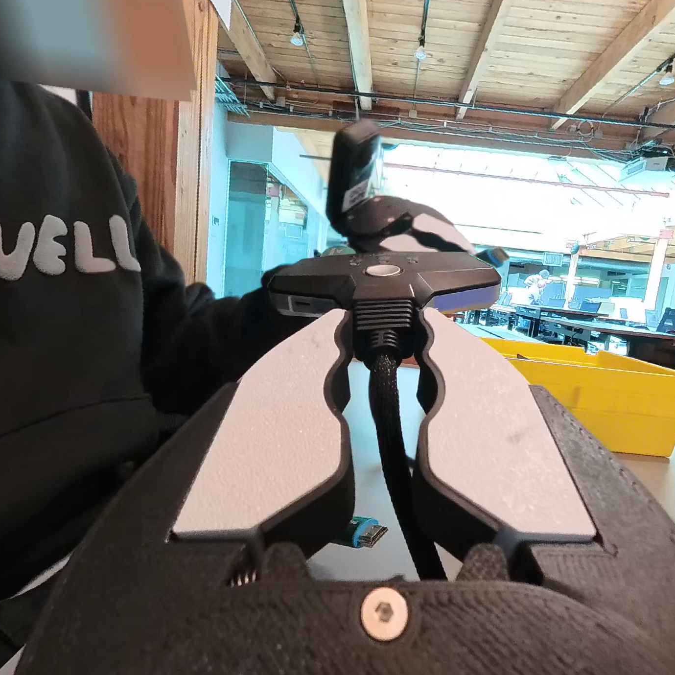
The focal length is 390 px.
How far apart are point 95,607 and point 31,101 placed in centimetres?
39.6

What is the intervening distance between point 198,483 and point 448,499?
0.044 metres

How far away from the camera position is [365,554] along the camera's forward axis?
0.803 feet

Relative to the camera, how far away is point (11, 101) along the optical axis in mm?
311

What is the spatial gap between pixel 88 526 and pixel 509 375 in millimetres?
351

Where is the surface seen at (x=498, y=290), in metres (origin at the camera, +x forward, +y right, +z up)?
(0.158, 0.069, 0.020)

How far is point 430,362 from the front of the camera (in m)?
0.099

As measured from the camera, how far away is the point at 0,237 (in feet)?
0.964

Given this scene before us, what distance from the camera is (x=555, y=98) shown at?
15.167ft

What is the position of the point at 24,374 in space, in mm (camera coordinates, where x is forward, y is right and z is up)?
(295, -206, -26)

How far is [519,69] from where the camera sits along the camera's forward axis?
4.188 metres

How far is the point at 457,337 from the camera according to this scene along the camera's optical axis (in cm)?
10.8

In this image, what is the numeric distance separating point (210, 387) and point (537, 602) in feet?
1.381

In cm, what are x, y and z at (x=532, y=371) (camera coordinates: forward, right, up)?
(42.2, 22.5, -3.9)

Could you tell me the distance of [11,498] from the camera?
0.258 meters

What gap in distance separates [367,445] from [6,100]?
1.295 ft

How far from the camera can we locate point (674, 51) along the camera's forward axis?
3443 mm
